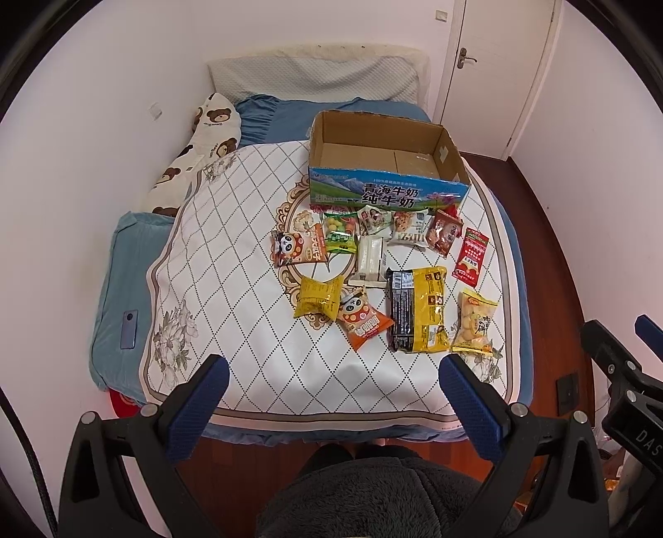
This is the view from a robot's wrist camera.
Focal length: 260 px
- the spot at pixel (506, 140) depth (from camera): 162.1cm
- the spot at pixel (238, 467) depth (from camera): 93.7cm
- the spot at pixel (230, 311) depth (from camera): 48.1cm
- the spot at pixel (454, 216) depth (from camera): 51.3cm
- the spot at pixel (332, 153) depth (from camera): 63.4cm
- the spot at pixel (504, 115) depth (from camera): 138.4cm
